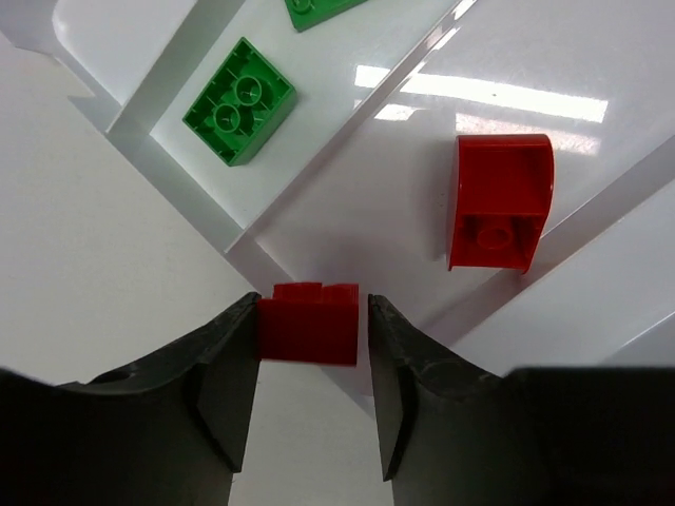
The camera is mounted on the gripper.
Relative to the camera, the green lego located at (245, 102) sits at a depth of 7 inches.
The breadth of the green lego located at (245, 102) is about 2 inches.
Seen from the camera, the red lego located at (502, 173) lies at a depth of 6 inches.
